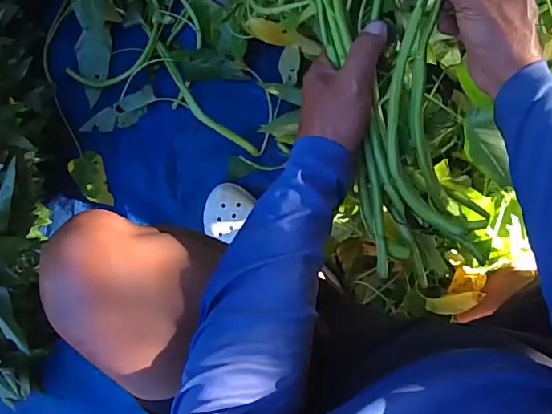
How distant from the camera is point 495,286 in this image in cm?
64.1

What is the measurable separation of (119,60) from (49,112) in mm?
156

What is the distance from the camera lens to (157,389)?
0.402 metres

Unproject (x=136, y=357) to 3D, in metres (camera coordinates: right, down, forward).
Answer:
(-0.121, 0.122, 0.389)

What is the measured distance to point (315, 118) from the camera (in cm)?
42.3

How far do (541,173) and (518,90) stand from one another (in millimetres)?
67

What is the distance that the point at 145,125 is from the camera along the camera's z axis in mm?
830

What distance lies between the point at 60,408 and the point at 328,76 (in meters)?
0.772

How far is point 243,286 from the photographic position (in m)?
0.394

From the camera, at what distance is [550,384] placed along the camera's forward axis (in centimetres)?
31.9

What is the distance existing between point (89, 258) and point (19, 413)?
679 mm

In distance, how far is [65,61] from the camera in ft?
2.760

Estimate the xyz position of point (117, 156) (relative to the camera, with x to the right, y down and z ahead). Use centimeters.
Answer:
(-27.9, -8.6, 82.9)

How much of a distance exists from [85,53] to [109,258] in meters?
0.580

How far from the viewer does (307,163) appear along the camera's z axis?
416mm

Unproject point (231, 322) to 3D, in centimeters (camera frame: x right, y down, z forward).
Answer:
(-3.7, 9.0, 38.4)

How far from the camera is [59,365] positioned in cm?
78.3
